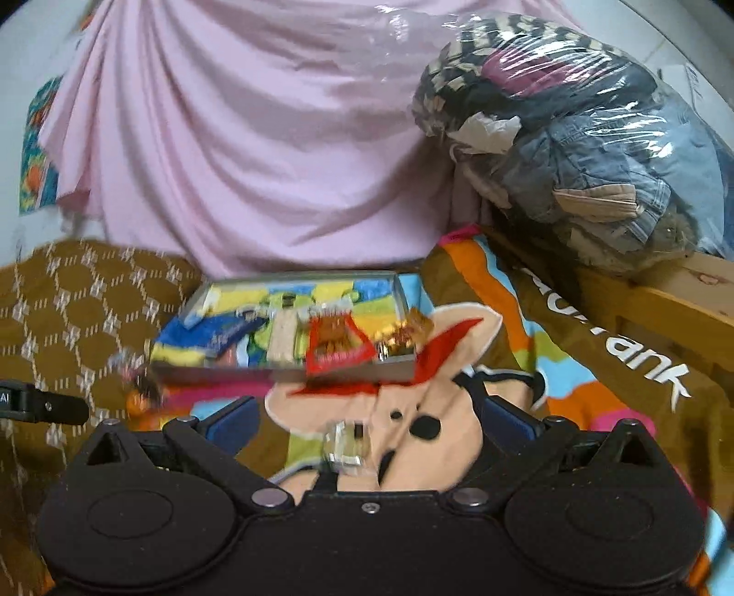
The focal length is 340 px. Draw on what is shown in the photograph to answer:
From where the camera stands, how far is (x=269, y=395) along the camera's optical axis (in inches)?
15.40

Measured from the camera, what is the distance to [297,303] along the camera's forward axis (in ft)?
1.865

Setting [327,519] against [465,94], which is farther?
[465,94]

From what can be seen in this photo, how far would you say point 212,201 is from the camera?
57.5 centimetres

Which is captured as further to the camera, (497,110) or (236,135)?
(236,135)

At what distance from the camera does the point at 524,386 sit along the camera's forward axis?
12.99 inches

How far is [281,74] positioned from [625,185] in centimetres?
64.9

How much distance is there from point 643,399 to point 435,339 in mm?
276

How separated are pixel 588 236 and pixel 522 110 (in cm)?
19.7

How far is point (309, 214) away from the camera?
61.5 cm

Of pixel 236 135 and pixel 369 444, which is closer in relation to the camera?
pixel 369 444

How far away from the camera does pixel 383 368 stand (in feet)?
1.299

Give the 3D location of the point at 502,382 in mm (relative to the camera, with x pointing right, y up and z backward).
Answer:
(142, -71, -347)

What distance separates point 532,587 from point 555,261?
0.571 m

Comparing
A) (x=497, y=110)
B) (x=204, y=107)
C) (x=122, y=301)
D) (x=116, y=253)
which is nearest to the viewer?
(x=497, y=110)

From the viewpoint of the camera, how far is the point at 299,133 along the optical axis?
0.592 metres

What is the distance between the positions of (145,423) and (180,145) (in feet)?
1.724

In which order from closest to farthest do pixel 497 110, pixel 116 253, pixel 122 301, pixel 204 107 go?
pixel 497 110 → pixel 122 301 → pixel 116 253 → pixel 204 107

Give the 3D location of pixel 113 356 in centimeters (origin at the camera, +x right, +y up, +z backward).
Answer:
(-36.6, -5.7, -38.3)

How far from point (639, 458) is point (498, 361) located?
32.5cm

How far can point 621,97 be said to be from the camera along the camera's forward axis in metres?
0.304

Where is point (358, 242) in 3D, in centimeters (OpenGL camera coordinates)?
(-2.5, 14.1, -64.1)

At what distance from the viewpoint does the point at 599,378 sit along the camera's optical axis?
30.4cm
